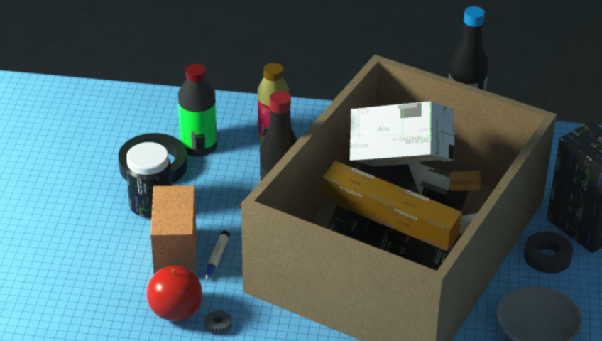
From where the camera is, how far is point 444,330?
1.964m

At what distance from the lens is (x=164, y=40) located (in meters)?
3.647

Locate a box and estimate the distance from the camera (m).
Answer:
(391,205), 2.034 m

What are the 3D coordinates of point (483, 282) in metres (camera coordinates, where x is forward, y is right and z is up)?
(2.072, 0.259, -0.159)

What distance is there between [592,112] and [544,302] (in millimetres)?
1459

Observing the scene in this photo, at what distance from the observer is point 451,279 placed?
1909 mm

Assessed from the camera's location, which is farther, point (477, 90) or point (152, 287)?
point (477, 90)

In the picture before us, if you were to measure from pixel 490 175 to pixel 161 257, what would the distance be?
535mm

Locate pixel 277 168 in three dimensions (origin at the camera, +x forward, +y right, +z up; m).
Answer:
(2.037, -0.033, 0.003)

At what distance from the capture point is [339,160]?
7.304 ft

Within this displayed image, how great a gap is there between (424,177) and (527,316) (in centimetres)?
27.9

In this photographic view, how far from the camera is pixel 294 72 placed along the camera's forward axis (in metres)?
3.550

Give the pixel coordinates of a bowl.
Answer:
(539, 315)

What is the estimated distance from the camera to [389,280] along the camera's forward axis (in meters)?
1.919

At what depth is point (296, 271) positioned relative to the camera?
2.003 metres

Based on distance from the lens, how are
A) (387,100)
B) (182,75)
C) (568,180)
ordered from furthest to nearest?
(182,75) > (387,100) > (568,180)

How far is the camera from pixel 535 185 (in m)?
2.167

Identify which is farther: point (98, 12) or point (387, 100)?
point (98, 12)

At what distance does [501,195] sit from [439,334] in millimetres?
213
